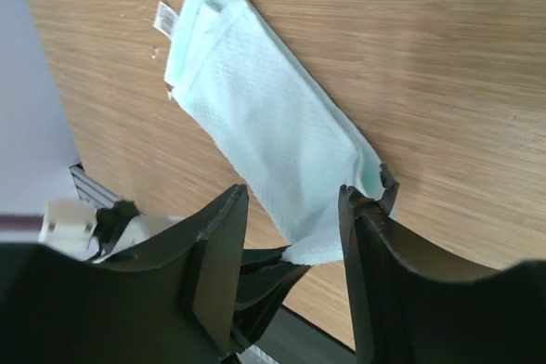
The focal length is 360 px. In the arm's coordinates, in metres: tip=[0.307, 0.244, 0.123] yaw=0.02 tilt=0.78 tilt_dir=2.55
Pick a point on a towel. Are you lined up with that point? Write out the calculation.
Towel: pixel (234, 76)
Where the gripper would land if lowered straight down: (405, 117)
Offset right in the picture ≈ -0.146 m
Offset up in the picture ≈ 0.002 m
Picture right, in the arm's axes = (cos(yaw), sin(yaw)) = (cos(0.02), sin(0.02)) = (1.000, 0.020)
Picture up, in the arm's axes = (-sin(yaw), cos(yaw)) = (-0.020, 1.000)
Move = offset right × picture right + offset up × picture up = -0.146 × (1.000, 0.020) + 0.002 × (-0.020, 1.000) = (-0.146, -0.001) m
Target = tip + move = (0.307, 0.244) + (-0.146, -0.001) = (0.161, 0.243) m
Distance to move = √((-0.146)² + (-0.001)²) = 0.146 m
Lined up (within 0.02 m)? 0.146 ≥ 0.02, so no
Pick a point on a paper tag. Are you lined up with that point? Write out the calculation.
Paper tag: pixel (165, 19)
Where the gripper would land if lowered straight down: (405, 117)
Offset right in the picture ≈ -0.244 m
Offset up in the picture ≈ 0.039 m
Picture right, in the arm's axes = (cos(yaw), sin(yaw)) = (cos(0.02), sin(0.02)) = (1.000, 0.020)
Picture up, in the arm's axes = (-sin(yaw), cos(yaw)) = (-0.020, 1.000)
Move = offset right × picture right + offset up × picture up = -0.244 × (1.000, 0.020) + 0.039 × (-0.020, 1.000) = (-0.245, 0.034) m
Target = tip + move = (0.307, 0.244) + (-0.245, 0.034) = (0.062, 0.278) m
Distance to move = √((-0.245)² + 0.034²) = 0.247 m
Lined up (within 0.02 m)? 0.247 ≥ 0.02, so no
